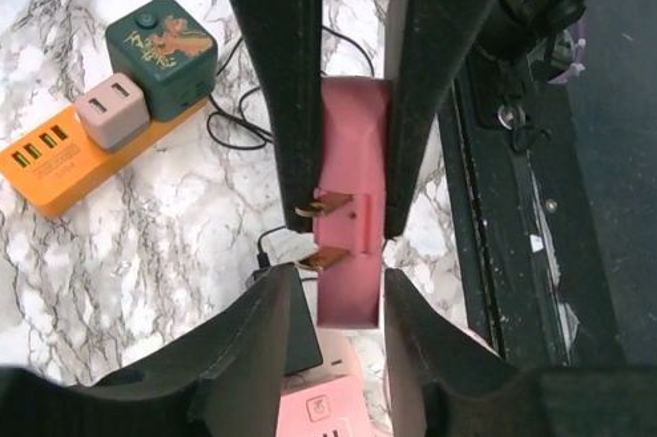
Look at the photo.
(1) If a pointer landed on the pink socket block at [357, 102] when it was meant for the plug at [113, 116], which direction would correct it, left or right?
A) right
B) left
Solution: B) left
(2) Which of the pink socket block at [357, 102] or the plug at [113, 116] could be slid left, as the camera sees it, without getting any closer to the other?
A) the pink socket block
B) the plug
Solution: B) the plug
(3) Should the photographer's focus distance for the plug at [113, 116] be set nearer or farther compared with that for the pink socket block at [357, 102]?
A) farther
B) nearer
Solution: A) farther
